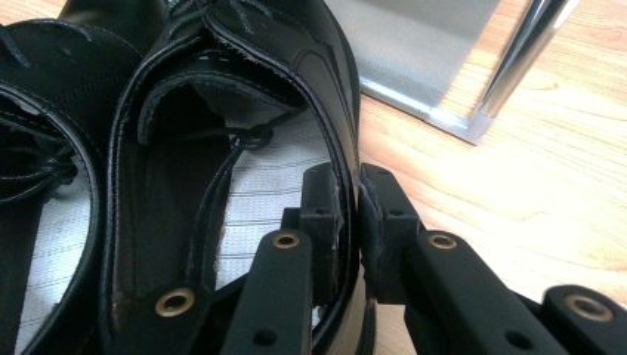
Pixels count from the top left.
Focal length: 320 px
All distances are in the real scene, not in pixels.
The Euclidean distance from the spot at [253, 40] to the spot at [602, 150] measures two hundred twenty-six millimetres.
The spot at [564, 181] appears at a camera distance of one hundred ninety millimetres.
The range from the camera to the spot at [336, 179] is ninety-seven millimetres.
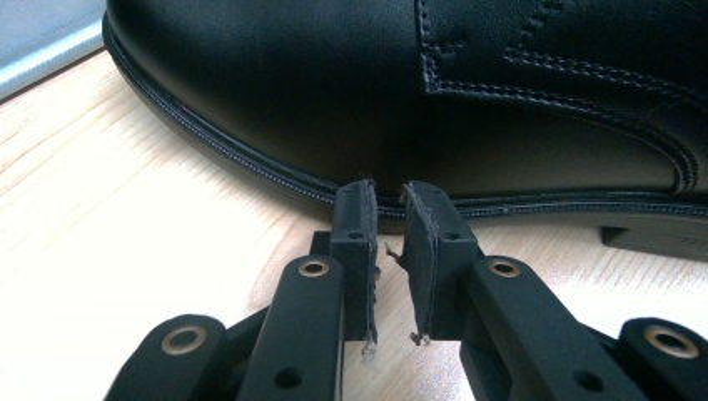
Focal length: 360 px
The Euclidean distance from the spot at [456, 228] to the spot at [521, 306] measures twenty-two millimetres.
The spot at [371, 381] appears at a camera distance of one hundred twelve millimetres.
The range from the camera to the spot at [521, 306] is sixty-two millimetres.
